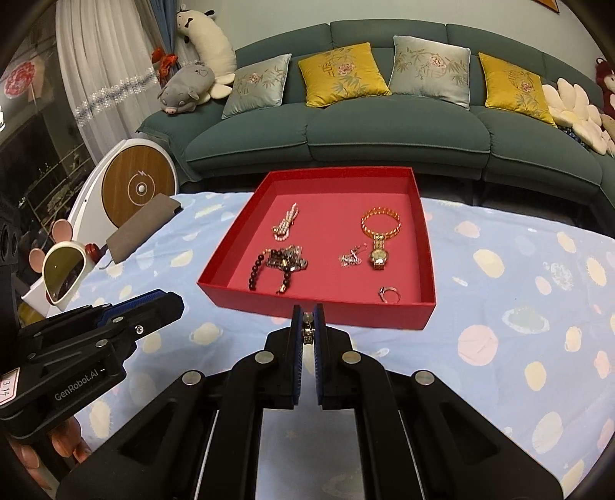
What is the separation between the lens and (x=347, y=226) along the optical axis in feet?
1.084

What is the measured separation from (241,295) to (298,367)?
0.162 m

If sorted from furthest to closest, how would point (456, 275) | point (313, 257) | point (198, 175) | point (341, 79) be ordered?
point (198, 175) → point (341, 79) → point (313, 257) → point (456, 275)

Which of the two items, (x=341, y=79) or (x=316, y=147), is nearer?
(x=316, y=147)

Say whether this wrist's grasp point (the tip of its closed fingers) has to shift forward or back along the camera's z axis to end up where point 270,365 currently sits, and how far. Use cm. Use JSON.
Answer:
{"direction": "back", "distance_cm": 5.4}

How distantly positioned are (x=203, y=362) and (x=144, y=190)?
1.097 metres

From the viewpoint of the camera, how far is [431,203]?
0.332 m

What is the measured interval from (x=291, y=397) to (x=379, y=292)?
19.7 cm

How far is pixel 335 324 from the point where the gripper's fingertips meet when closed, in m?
0.109

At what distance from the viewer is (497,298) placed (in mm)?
200

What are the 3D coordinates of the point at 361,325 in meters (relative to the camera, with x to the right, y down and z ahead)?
(0.052, 0.074, 0.219)

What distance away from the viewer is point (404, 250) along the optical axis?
0.279m

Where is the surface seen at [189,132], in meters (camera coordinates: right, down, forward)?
(-0.668, -0.659, 1.096)

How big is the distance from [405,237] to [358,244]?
65mm

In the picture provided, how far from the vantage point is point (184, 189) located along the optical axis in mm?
1478

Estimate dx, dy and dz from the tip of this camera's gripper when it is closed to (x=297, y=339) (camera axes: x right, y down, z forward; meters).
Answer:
(-0.005, 0.002, -0.034)

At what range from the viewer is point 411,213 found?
1.060ft

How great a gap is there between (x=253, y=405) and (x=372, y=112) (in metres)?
0.971

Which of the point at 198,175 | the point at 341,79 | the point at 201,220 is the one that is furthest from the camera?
the point at 198,175

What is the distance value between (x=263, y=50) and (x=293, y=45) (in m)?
0.231

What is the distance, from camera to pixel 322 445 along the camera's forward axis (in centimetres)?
14.7

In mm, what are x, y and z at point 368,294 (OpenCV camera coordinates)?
(65, 49, 248)

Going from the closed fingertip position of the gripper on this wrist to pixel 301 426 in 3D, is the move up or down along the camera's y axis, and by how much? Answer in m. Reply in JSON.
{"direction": "down", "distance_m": 0.117}

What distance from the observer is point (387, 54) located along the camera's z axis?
911 millimetres

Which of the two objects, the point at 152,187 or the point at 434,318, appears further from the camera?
the point at 152,187

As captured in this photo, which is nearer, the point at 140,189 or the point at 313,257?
the point at 313,257

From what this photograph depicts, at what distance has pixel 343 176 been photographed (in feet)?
1.205
